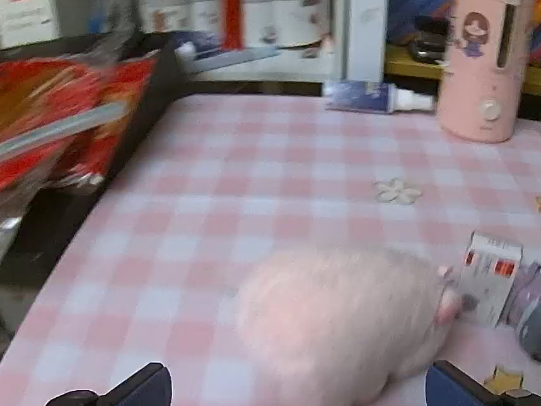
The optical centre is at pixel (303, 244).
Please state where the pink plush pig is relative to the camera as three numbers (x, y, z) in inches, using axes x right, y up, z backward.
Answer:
(0.5, -1.0, -7.6)
